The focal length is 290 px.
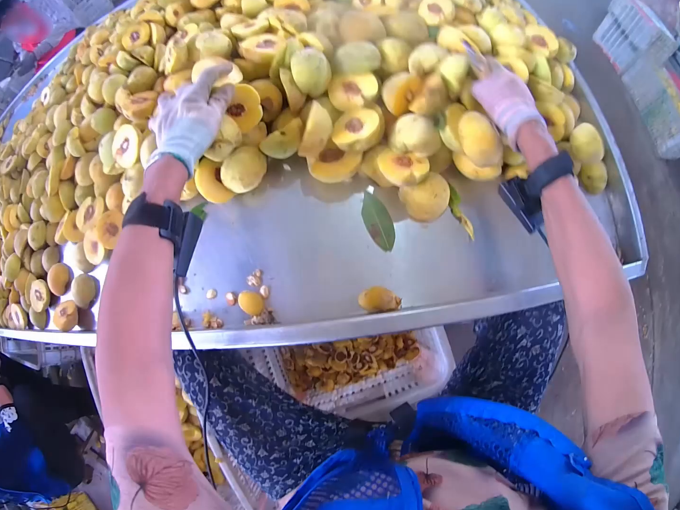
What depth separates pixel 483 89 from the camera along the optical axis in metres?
0.273

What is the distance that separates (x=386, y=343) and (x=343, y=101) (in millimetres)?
508

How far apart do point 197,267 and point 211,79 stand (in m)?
0.249

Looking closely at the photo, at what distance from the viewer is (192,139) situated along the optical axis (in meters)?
0.256

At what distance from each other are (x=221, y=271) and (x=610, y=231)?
0.638 meters

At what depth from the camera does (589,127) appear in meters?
0.277

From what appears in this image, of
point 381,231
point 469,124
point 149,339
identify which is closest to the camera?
point 149,339

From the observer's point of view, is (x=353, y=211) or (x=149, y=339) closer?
(x=149, y=339)

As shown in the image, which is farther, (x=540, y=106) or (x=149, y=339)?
(x=540, y=106)

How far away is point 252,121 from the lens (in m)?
0.323

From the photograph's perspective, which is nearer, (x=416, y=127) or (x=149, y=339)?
(x=149, y=339)

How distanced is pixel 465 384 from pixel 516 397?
77 millimetres

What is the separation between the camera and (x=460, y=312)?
29.5 centimetres

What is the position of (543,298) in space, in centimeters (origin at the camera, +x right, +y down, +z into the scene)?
(25.5, 5.3, 29.9)

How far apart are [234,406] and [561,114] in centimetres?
63.4

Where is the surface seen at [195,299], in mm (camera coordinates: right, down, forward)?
(-198, 60, 363)

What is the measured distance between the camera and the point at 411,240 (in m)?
0.394

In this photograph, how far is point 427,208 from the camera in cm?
35.0

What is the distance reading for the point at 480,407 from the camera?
213mm

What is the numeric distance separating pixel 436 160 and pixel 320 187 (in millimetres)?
162

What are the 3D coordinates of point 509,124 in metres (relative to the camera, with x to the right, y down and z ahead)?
(0.187, -0.146, 0.260)

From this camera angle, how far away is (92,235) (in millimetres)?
355

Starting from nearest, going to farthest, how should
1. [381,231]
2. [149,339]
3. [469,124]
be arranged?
[149,339] → [469,124] → [381,231]
